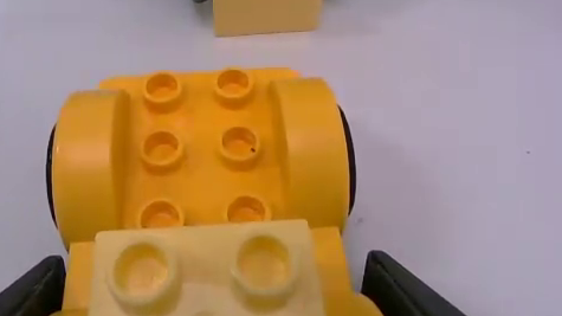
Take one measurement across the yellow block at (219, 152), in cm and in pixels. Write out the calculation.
Real size ≈ 5.5 cm
Edges: (52, 163), (346, 144)
Size in pixels = sqrt((346 - 52)^2 + (163 - 144)^2) = 295 px
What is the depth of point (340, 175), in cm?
8.7
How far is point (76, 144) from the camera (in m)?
0.087
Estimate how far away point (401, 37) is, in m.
0.143
